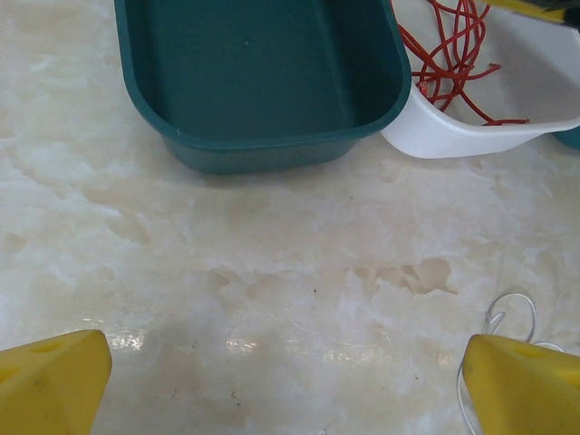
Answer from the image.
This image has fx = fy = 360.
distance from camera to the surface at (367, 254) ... 251 mm
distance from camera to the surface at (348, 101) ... 271 mm
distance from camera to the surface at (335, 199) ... 258 mm
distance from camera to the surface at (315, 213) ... 252 mm
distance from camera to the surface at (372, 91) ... 244 mm
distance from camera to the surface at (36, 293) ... 202 mm
